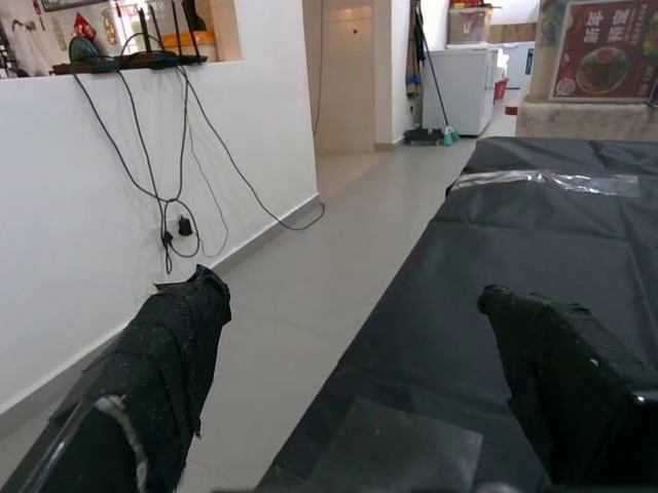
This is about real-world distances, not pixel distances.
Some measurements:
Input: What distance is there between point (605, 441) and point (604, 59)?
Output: 111.1 centimeters
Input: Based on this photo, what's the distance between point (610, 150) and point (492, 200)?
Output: 26.1 centimeters
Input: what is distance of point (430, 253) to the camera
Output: 32.3 centimeters
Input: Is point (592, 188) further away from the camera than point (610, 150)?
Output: Nope
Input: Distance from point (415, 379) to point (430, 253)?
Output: 13.5 centimeters
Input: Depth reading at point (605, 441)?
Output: 6.4 centimeters
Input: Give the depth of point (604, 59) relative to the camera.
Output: 91.9 centimeters
